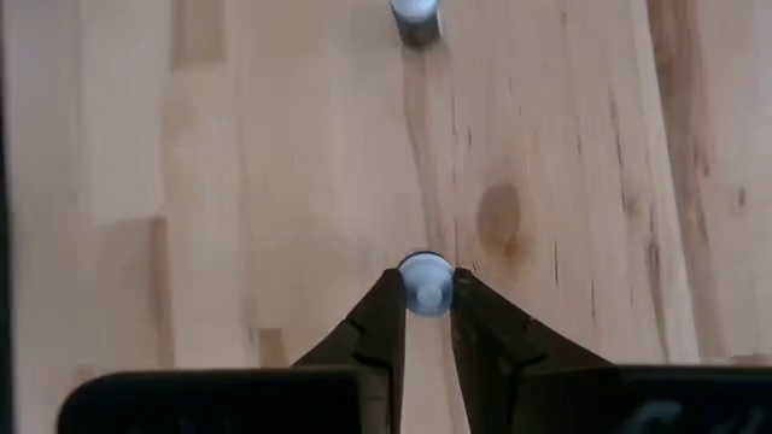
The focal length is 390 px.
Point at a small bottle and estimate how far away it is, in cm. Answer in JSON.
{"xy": [425, 281], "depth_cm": 10.3}
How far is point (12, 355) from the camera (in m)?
0.199
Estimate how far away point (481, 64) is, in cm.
16.3
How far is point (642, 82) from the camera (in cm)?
15.1
